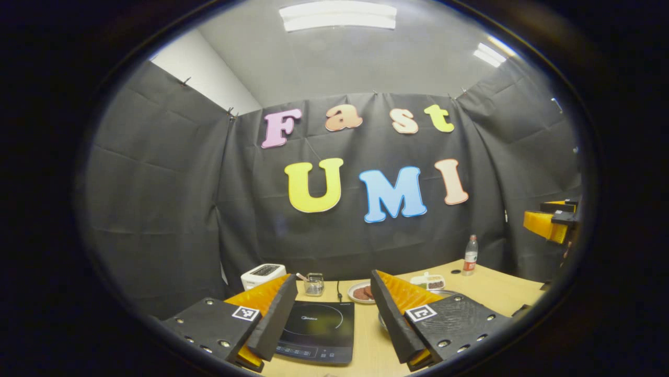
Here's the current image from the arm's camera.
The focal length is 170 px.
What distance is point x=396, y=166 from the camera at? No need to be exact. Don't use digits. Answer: one hundred centimetres
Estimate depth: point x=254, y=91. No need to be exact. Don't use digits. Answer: two hundred eleven centimetres
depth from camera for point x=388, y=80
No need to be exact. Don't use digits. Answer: one hundred ninety-six centimetres
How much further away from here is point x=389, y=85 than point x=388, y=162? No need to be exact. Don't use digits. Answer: one hundred four centimetres
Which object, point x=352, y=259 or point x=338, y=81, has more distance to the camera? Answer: point x=338, y=81
